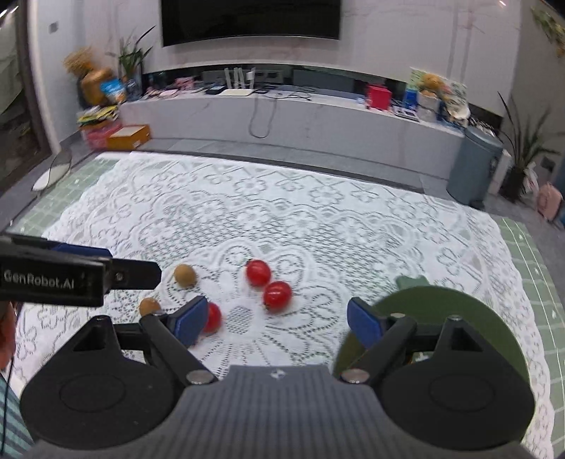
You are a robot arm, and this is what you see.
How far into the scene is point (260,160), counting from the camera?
1.461 metres
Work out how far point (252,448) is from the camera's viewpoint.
0.033 metres
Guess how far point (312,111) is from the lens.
1.381 metres
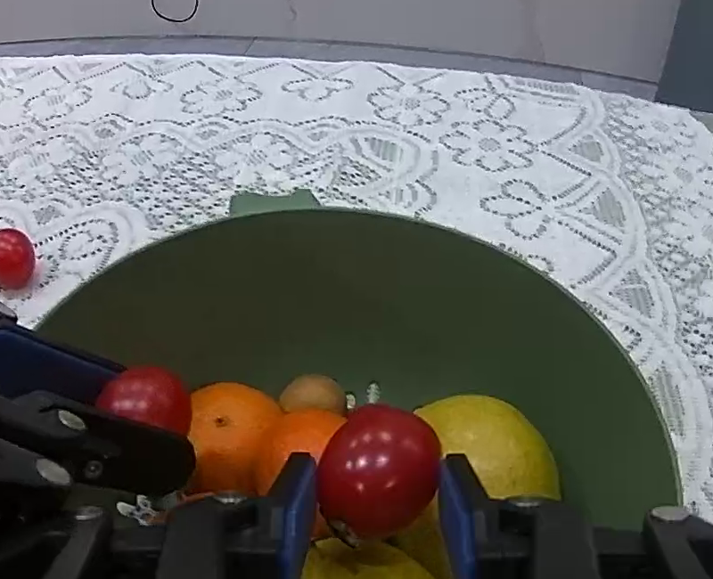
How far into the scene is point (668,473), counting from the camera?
0.163 metres
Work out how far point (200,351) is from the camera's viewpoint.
0.246 metres
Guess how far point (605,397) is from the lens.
0.196 metres
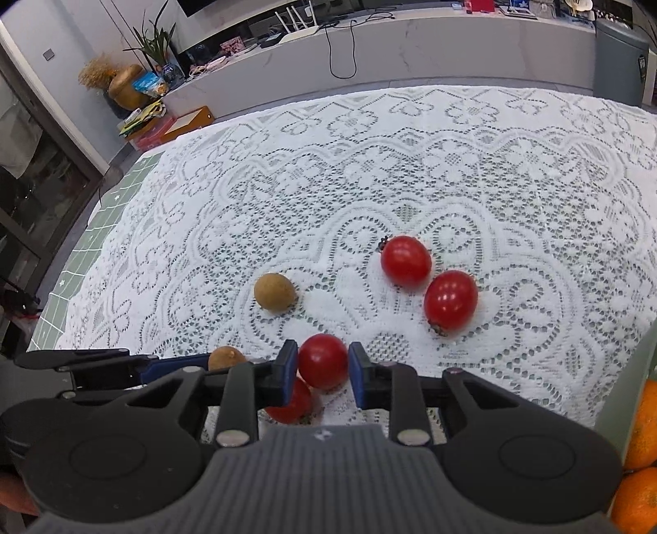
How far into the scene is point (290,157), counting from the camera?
0.323 metres
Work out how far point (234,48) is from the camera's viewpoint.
1.414 metres
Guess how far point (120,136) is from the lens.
2.048 metres
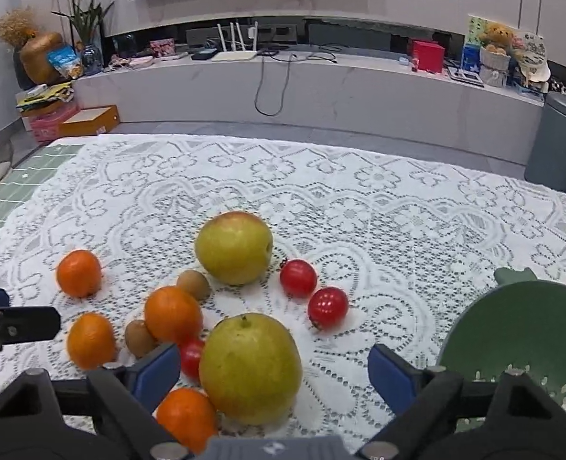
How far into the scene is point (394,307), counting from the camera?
0.291 metres
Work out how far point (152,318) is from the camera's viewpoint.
0.248 metres
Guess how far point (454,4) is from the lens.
1.256 metres
